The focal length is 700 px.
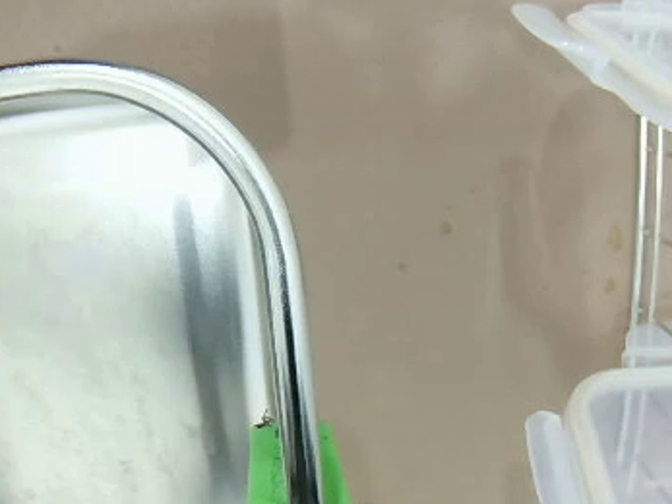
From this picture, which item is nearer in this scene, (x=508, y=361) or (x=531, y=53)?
(x=531, y=53)

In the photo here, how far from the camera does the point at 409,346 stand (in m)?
0.328

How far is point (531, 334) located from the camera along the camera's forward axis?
0.322m

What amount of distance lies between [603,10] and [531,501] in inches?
9.60

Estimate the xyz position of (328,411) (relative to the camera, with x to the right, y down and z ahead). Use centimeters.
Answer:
(-0.4, 7.8, 33.9)

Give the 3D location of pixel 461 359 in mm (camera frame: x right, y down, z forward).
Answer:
(60, 50, 328)

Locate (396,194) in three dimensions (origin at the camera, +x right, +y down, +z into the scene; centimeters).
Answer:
(2.6, -2.5, 31.1)

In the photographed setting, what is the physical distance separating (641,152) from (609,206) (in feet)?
0.096

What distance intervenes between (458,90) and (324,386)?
152 mm

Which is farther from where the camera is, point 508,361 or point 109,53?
point 508,361

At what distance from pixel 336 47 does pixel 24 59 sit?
14.6cm

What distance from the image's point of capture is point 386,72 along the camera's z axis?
29.8cm

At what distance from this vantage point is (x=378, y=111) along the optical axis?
30.3 cm

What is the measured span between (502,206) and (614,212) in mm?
53

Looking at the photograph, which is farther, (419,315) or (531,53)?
(419,315)

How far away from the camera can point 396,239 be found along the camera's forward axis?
0.316 m

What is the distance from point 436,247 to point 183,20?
5.98 inches

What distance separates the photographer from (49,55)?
0.996 ft

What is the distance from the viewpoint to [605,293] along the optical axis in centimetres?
31.5

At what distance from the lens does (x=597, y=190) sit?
0.997ft

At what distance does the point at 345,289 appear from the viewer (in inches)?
12.72
